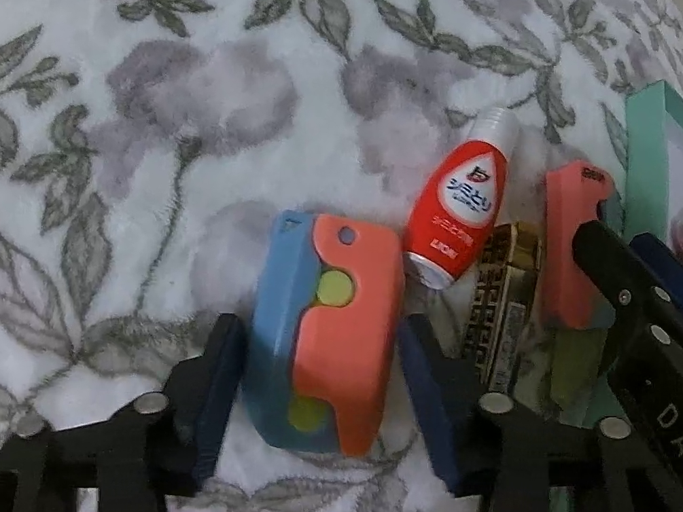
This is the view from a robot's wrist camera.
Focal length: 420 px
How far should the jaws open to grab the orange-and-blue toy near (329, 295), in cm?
It's about 4.1 cm across.
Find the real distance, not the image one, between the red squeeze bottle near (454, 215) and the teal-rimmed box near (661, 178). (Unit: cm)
Estimated: 13.0 cm.
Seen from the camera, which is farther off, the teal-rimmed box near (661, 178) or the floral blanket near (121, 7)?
The teal-rimmed box is further.
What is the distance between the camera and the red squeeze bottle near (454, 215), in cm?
Depth: 13.1 cm.
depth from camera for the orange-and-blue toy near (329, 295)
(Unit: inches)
4.5 in, roughly.
